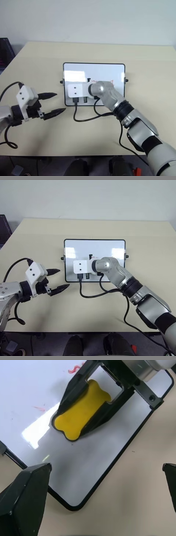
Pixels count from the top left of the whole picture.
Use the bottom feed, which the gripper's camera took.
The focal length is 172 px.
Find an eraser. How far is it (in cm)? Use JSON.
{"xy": [78, 410], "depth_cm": 17.4}
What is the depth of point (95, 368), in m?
0.164
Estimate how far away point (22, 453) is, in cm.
16.6
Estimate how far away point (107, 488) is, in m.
0.197
